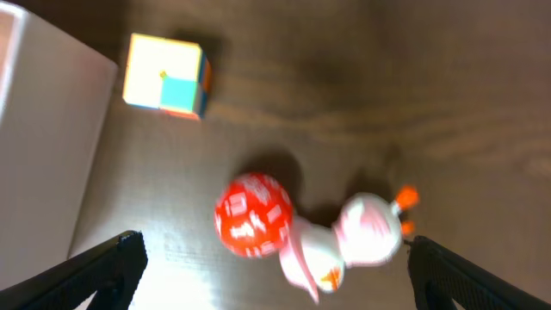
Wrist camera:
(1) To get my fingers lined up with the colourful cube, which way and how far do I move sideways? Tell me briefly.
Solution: 7.8cm to the left, roughly.
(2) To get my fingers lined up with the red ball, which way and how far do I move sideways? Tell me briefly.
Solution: 1.4cm to the left, roughly.
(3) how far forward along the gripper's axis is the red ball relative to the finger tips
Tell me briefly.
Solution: It's 9.1cm.
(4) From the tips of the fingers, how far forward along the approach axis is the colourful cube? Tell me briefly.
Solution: The colourful cube: 13.5cm.
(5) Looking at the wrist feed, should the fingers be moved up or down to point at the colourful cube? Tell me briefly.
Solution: Nudge it up.
